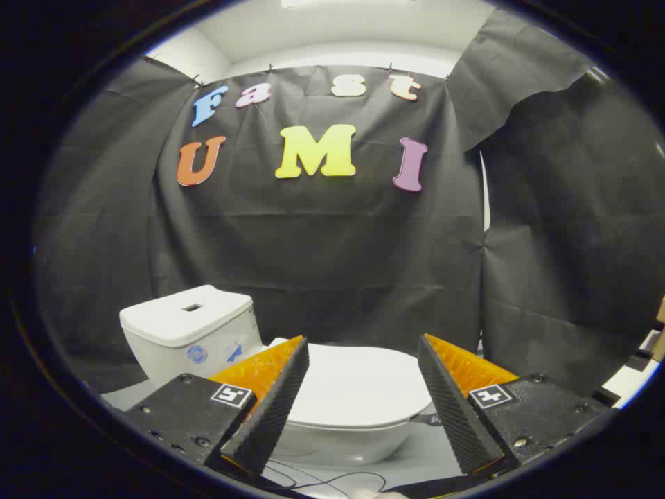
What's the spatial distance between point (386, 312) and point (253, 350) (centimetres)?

77.0 centimetres

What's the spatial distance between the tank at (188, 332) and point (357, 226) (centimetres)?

89.5 centimetres

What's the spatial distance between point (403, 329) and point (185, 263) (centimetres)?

134.1 centimetres

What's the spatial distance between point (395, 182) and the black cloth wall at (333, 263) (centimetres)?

55.2 centimetres

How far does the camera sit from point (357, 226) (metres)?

1.071 metres

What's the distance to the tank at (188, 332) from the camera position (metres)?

0.340 metres

